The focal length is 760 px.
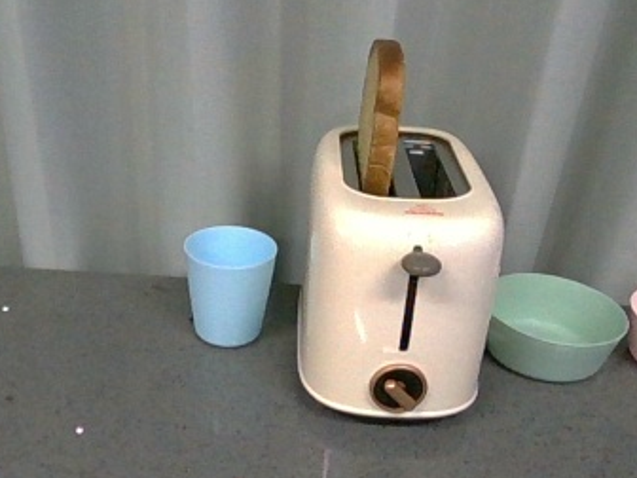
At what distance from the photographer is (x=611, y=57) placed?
0.679 metres

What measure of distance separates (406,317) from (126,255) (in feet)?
1.180

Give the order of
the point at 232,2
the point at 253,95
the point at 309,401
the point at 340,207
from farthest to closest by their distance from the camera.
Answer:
the point at 253,95, the point at 232,2, the point at 309,401, the point at 340,207

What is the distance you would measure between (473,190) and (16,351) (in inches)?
15.02

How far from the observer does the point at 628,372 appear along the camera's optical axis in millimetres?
645

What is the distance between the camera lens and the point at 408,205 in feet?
1.668

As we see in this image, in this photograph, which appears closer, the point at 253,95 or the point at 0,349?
the point at 0,349

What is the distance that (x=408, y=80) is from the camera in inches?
27.20

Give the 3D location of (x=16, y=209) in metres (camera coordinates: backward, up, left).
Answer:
(-0.730, 0.030, 0.298)

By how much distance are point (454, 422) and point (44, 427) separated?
0.987ft

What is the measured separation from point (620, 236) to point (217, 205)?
0.368m

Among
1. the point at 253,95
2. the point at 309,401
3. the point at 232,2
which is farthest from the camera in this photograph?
the point at 253,95

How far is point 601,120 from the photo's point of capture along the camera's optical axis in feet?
2.311

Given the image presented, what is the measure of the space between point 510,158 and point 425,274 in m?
0.266

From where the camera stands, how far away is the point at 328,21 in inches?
26.28

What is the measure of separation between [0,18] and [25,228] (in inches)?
7.84

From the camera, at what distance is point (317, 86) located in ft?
2.283

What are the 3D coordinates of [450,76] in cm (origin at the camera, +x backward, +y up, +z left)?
(-70.4, 14.1, -11.4)

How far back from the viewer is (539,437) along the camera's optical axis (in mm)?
556

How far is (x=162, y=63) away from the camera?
0.660m

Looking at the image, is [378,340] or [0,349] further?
[0,349]

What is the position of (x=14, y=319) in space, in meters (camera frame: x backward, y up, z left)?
(-0.649, -0.071, 0.271)

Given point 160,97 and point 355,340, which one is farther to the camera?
point 160,97
